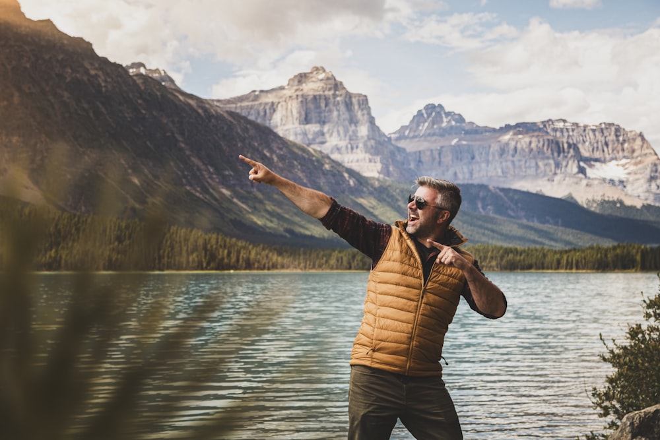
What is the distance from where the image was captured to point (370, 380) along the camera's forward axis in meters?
6.78

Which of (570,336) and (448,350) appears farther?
(570,336)

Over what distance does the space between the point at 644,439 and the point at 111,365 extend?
42.0ft

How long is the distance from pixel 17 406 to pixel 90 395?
0.18m

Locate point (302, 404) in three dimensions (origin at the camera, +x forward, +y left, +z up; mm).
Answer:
(27203, 1032, -6962)

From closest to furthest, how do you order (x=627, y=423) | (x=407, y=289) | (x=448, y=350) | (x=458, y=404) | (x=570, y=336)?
1. (x=407, y=289)
2. (x=627, y=423)
3. (x=458, y=404)
4. (x=448, y=350)
5. (x=570, y=336)

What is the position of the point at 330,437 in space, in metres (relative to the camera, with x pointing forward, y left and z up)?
(23.88, -0.03, -7.18)

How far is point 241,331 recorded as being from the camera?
220 centimetres

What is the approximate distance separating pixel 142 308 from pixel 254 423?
0.95 m

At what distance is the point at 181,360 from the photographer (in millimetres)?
2104

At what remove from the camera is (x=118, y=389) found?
5.83 feet

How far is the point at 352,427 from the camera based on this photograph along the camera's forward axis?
6805mm

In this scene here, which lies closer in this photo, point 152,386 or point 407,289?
point 152,386

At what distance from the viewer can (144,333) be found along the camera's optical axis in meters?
1.92

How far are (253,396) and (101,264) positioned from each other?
0.56 m

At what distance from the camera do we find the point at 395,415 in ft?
22.4

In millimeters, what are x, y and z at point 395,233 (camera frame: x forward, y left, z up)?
(7035, -633, -129)

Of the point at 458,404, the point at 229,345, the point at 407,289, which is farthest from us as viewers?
the point at 458,404

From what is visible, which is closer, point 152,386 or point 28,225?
point 28,225

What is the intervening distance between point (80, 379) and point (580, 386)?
3564 centimetres

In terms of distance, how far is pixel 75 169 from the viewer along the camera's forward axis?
238 cm

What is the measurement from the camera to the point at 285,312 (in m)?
2.22

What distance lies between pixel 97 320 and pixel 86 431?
0.27 meters
